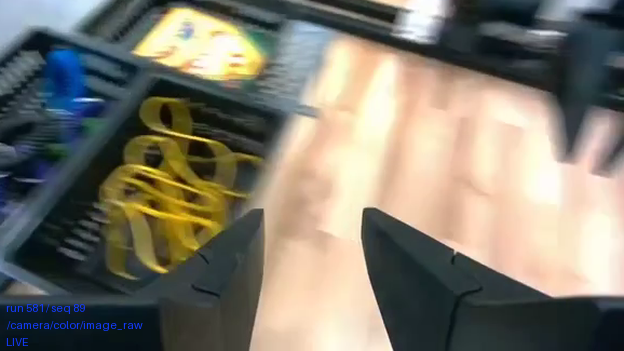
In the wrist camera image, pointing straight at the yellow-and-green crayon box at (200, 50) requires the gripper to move up.
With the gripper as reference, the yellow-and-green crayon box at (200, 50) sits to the left.
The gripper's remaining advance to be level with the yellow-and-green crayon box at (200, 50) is 8.3 inches.
